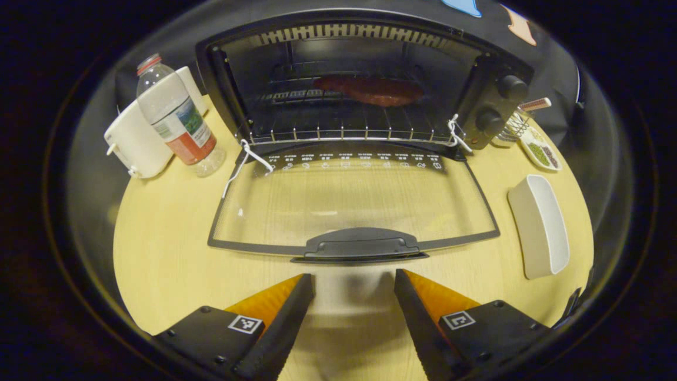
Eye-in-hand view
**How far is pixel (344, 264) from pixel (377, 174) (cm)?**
approximately 11.8 cm

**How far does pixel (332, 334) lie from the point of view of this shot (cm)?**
approximately 12.2 cm

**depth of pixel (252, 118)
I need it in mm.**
approximately 186 mm

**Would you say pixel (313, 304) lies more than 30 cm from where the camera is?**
no

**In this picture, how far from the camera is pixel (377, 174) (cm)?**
approximately 21.2 cm

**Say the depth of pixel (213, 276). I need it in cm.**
approximately 15.4 cm

